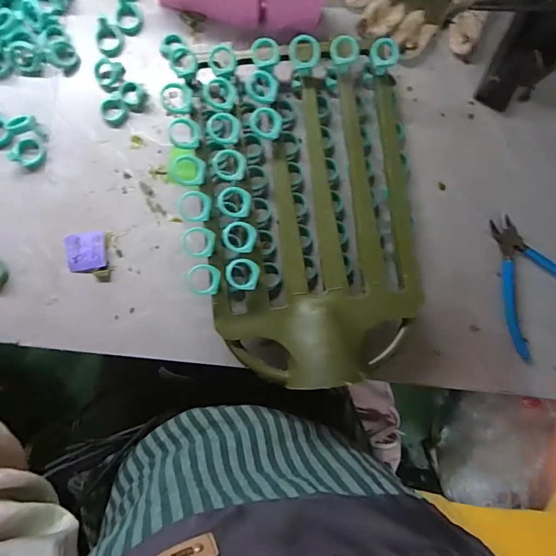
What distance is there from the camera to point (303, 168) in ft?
1.452

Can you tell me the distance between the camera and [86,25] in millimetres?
443

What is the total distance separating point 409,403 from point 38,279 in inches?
41.41

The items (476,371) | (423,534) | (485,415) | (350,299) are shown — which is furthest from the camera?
(485,415)

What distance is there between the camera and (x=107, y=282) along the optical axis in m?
0.426

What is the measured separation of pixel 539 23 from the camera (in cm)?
40.9

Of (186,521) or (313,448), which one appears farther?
(313,448)

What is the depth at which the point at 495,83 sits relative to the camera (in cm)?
44.4

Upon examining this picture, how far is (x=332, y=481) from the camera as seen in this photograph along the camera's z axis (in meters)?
0.347

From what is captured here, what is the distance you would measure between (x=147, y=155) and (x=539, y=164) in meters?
0.432

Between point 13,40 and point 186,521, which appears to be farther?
point 13,40

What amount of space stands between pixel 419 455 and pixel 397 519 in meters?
0.993

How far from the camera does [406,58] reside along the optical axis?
0.452 metres

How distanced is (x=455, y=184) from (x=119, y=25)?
1.290 ft

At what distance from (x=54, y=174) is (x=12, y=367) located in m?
0.825

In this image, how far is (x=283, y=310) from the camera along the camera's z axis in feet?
1.279

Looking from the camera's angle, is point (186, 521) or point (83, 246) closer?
point (186, 521)

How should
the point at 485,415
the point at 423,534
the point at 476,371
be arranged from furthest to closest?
the point at 485,415
the point at 476,371
the point at 423,534

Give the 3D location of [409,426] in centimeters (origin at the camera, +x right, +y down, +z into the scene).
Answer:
(37.1, 41.9, 118.7)

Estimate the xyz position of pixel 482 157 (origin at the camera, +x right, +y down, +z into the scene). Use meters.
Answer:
(0.229, -0.135, 0.472)

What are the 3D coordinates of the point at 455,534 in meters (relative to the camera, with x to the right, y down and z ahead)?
(0.120, 0.174, 0.285)

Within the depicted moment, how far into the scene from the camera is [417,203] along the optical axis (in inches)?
17.79

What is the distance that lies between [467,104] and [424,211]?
0.433 ft
